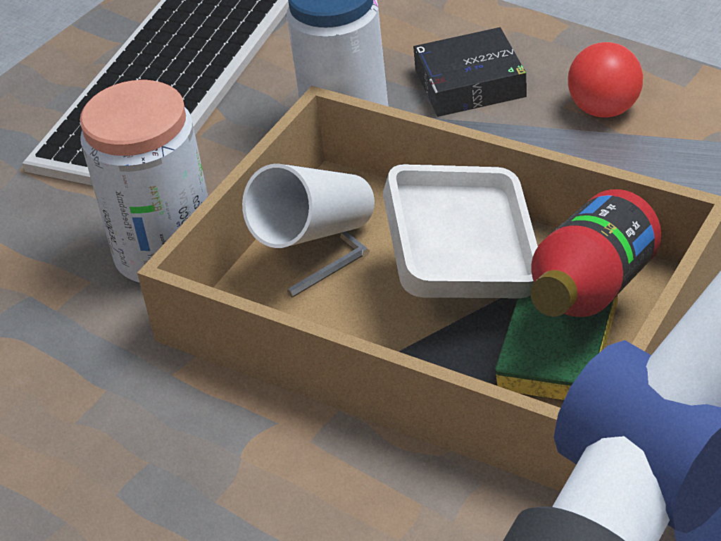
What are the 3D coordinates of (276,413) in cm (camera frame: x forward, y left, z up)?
(116.0, 6.4, -10.8)

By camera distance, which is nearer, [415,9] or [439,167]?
[439,167]

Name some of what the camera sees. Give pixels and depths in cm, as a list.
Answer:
- bottle (594, 254): 108.2 cm
- box (469, 71): 140.7 cm

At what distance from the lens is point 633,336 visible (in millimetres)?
1179

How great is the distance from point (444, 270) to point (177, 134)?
23.4 cm

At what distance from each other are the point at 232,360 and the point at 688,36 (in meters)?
1.84

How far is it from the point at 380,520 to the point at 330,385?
0.382ft

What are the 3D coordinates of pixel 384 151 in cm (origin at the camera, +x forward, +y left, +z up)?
(132.4, -2.1, 10.3)

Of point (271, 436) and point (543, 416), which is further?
point (271, 436)

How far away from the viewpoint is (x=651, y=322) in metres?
1.09

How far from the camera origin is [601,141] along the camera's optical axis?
136.0cm

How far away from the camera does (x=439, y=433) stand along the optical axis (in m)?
1.11

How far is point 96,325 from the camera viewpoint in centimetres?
124.9

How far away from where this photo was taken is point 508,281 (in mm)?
1153

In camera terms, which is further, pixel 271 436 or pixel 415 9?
pixel 415 9

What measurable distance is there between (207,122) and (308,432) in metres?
0.41

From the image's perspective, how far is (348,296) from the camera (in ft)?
4.07

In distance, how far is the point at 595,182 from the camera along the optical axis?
4.007 feet
